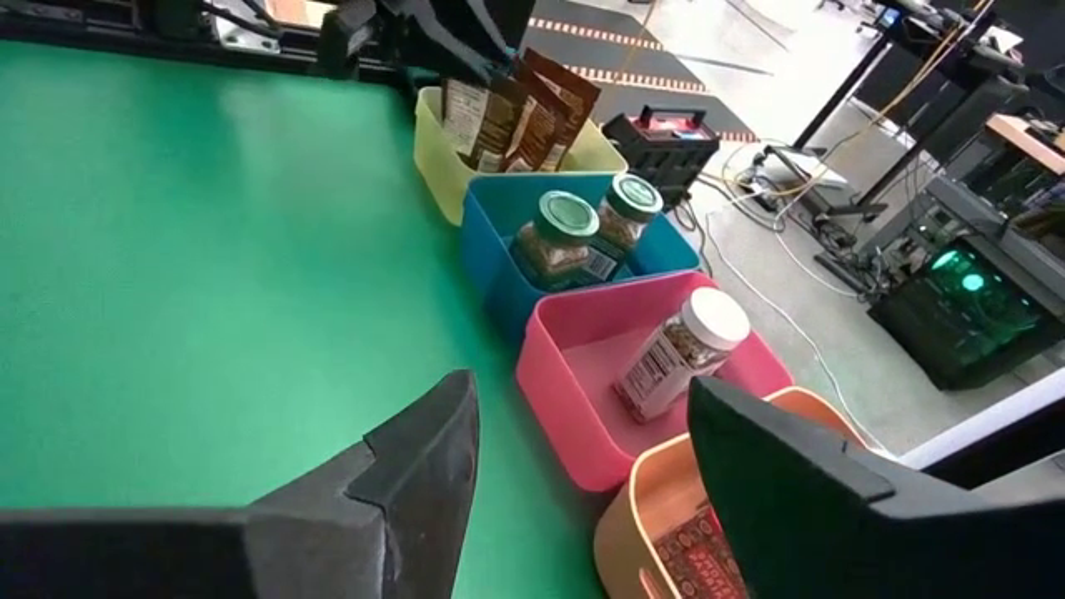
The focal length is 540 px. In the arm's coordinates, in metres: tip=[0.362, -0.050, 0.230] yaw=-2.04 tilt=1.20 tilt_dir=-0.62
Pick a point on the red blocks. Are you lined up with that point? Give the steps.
Red blocks: pixel (691, 558)
Going straight down, the gripper lands: below the image
Error right in the image ≈ 0.152 m
Error up in the image ≈ 0.059 m
Image right, in the arm's axes = (cos(yaw), sin(yaw)) = (cos(-2.04), sin(-2.04)) = (-0.452, -0.892)
Image up, in the arm's axes = (-sin(yaw), cos(yaw)) = (0.892, -0.452)
Move = error right × image right + error up × image up = 0.152 × (-0.452, -0.892) + 0.059 × (0.892, -0.452) = (-0.016, -0.162) m
Goal = tip + move = (0.362, -0.050) + (-0.016, -0.162) = (0.346, -0.212) m
Distance to move = √((-0.016)² + (-0.162)²) = 0.163 m
Lined up (within 0.02 m)? 0.163 ≥ 0.02, so no
